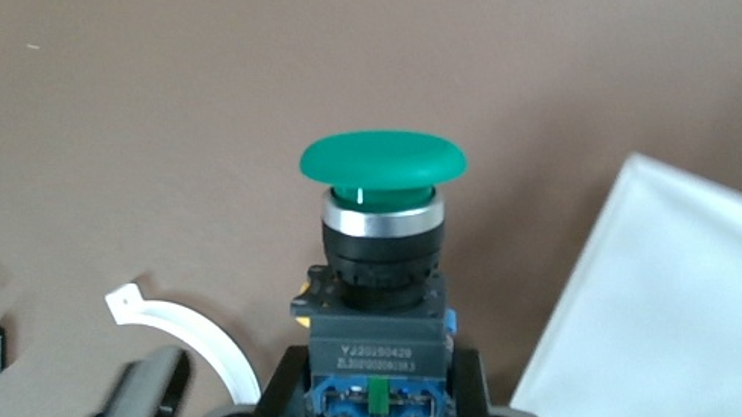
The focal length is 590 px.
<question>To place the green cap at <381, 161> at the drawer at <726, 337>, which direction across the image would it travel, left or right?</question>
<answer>right</answer>
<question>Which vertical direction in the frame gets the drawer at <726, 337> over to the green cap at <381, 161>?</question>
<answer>up</answer>
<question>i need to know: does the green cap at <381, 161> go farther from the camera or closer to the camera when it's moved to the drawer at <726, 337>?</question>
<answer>farther</answer>
